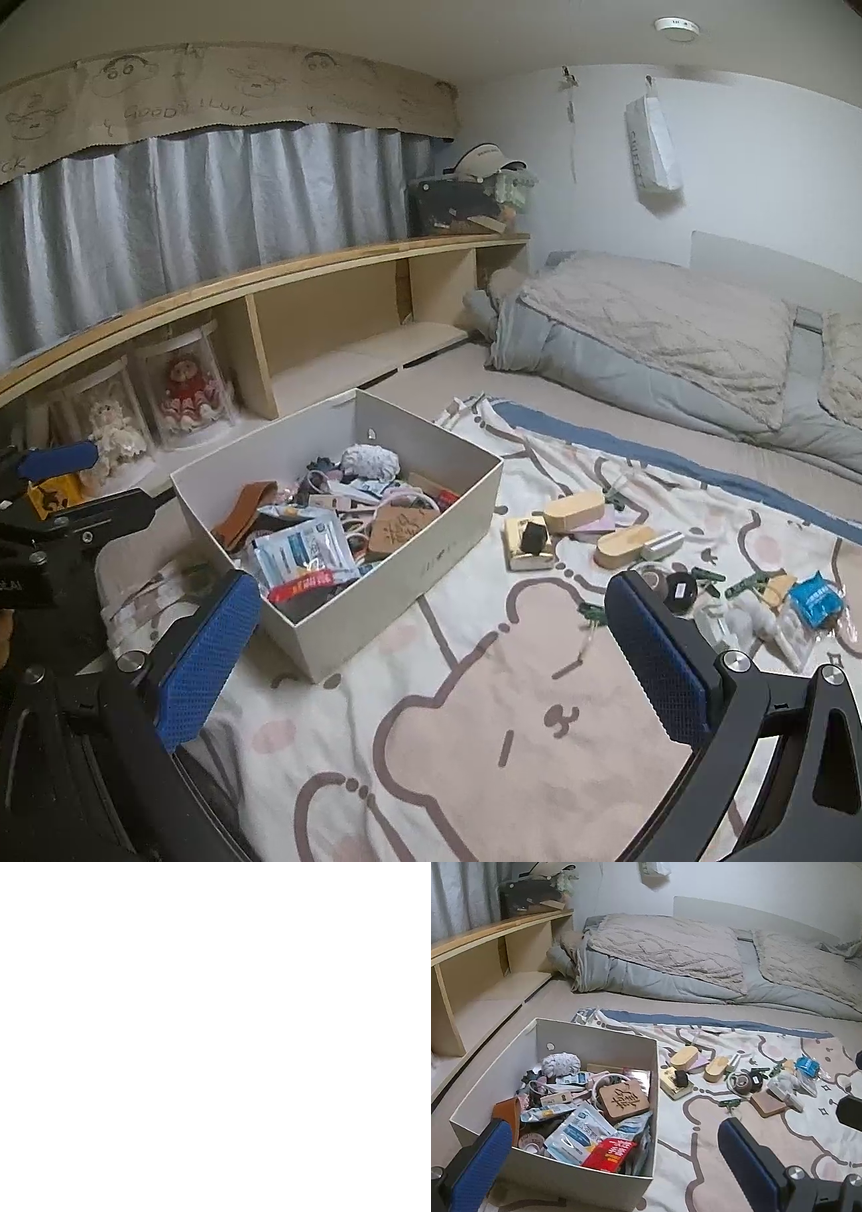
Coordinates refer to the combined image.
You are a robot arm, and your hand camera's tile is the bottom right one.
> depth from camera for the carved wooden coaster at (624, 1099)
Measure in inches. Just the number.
16.1
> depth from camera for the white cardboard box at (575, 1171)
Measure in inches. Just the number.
9.1
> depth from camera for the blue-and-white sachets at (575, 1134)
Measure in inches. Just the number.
12.3
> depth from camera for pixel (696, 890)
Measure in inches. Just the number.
46.0
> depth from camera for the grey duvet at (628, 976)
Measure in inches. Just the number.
37.2
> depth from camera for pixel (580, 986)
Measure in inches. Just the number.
36.2
